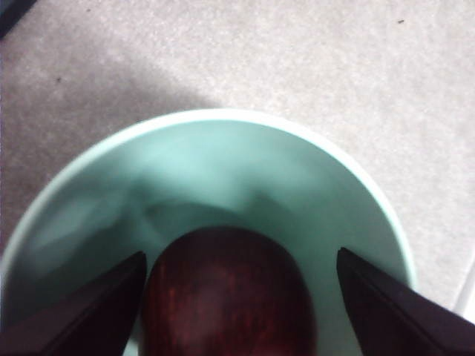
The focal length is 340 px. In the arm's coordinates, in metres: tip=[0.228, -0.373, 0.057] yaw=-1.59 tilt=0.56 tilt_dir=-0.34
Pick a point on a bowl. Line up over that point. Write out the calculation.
Bowl: at (223, 159)
Spot straight below the gripper: (245, 259)
Error right in the image: about -0.008 m
Error up in the image: about 0.039 m
Image right, in the arm's axes = (cos(yaw), sin(yaw)) = (cos(-1.59), sin(-1.59)) = (-0.019, -1.000)
Image up, in the arm's axes = (-sin(yaw), cos(yaw)) = (1.000, -0.019)
Move = error right * image right + error up * image up = -0.008 * (-0.019, -1.000) + 0.039 * (1.000, -0.019) = (0.039, 0.007) m
New position = tip + move = (0.228, -0.373) + (0.039, 0.007) = (0.267, -0.366) m
Distance to move = sqrt(0.039^2 + 0.007^2) = 0.040 m
Lined up to begin with (within 0.02 m)? 0.040 >= 0.02, so no
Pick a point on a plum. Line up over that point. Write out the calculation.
Plum: at (231, 293)
Spot straight below the gripper: (245, 259)
Error right in the image: about -0.009 m
Error up in the image: about -0.007 m
Image right, in the arm's axes = (cos(yaw), sin(yaw)) = (cos(-1.59), sin(-1.59)) = (-0.019, -1.000)
Image up, in the arm's axes = (-sin(yaw), cos(yaw)) = (1.000, -0.019)
Move = error right * image right + error up * image up = -0.009 * (-0.019, -1.000) + (-0.007) * (1.000, -0.019) = (-0.007, 0.009) m
New position = tip + move = (0.228, -0.373) + (-0.007, 0.009) = (0.221, -0.364) m
Distance to move = sqrt((-0.007)^2 + 0.009^2) = 0.011 m
Lined up to begin with (within 0.02 m)? 0.011 < 0.02, so yes
